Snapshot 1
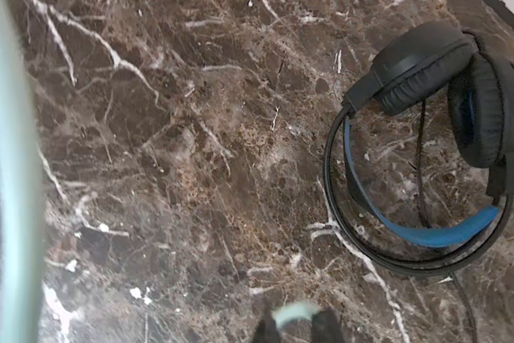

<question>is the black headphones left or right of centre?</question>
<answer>right</answer>
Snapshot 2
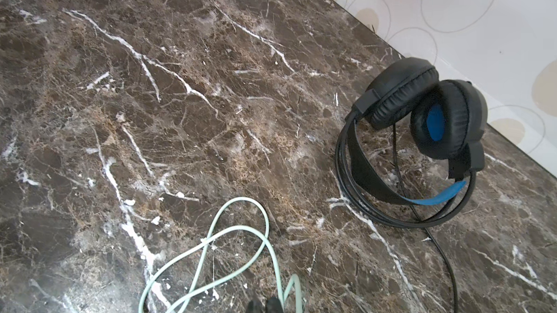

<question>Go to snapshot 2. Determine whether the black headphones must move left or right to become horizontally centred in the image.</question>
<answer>left</answer>
